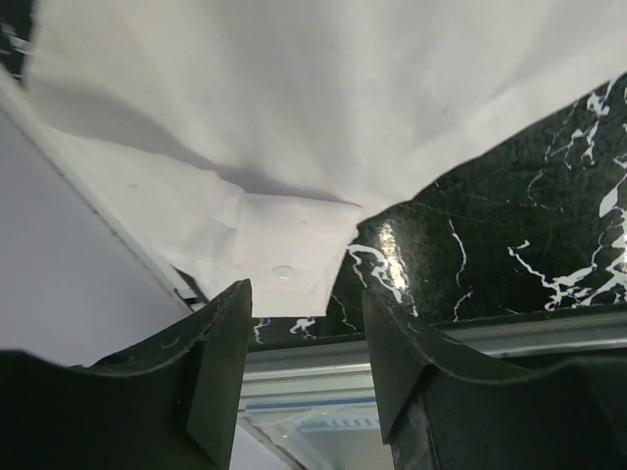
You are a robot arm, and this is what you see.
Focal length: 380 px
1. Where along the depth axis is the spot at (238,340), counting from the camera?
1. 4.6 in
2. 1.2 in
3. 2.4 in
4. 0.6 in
1. 4.6 in
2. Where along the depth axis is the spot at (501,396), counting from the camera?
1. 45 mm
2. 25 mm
1. 45 mm
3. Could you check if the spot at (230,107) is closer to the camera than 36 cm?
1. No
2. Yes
2. Yes
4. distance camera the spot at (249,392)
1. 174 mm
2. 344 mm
2. 344 mm
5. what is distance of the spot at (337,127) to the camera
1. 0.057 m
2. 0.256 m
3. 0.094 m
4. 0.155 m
4. 0.155 m
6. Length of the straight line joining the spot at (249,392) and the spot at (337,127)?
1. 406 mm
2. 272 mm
2. 272 mm
